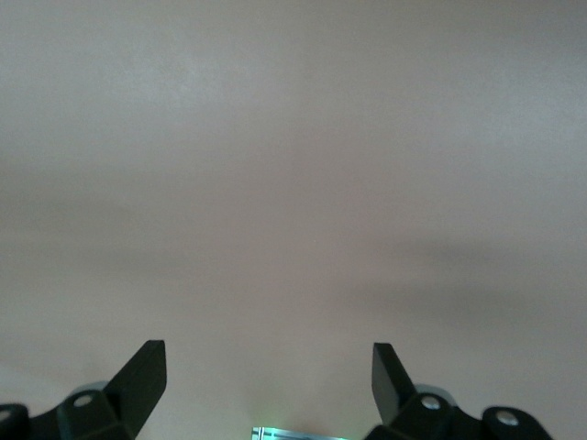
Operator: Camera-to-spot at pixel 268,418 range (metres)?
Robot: 0.668 meters
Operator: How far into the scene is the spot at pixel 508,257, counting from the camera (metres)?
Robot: 0.570 meters
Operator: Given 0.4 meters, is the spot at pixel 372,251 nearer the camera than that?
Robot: No
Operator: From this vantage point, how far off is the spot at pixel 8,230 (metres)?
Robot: 0.616 meters
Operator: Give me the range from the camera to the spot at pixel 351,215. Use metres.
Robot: 0.572 meters
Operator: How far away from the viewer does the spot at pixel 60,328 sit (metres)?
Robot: 0.653 meters
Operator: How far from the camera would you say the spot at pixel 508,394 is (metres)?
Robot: 0.624 meters
